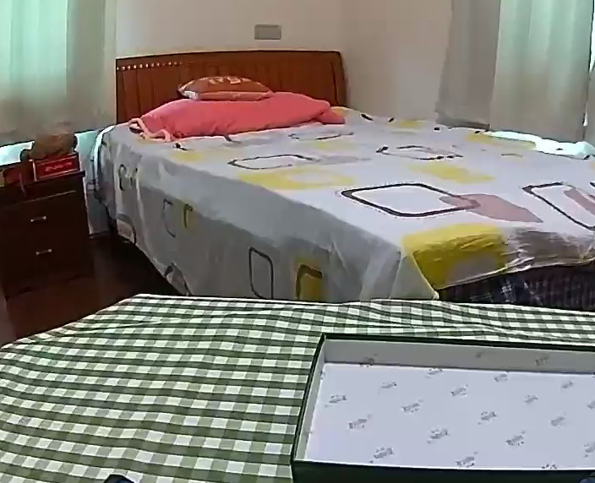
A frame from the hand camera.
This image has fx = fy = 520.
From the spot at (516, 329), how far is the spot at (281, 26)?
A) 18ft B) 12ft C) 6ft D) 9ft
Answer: D) 9ft
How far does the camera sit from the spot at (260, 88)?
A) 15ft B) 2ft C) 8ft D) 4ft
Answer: C) 8ft
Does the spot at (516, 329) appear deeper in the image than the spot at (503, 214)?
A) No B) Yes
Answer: A) No
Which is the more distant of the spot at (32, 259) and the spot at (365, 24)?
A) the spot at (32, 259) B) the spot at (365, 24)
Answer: B) the spot at (365, 24)
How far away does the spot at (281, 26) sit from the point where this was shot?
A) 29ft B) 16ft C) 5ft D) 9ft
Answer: D) 9ft
